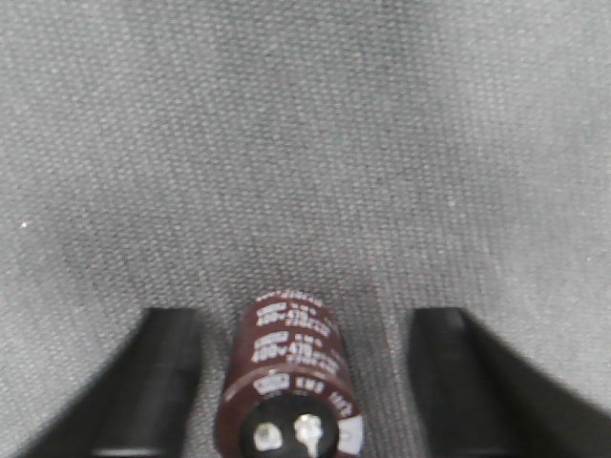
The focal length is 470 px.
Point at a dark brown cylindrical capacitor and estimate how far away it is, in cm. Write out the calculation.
Location: (287, 373)
Endpoints: (226, 374), (348, 374)
Size in pixels = 348 - 226 = 122 px
True size ≈ 2.5 cm
Distance = focal length · true size / size in pixels = 470 · 2.5 / 122 = 9.6 cm
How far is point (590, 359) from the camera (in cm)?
14.3
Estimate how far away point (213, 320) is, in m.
0.136
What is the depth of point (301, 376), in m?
0.090
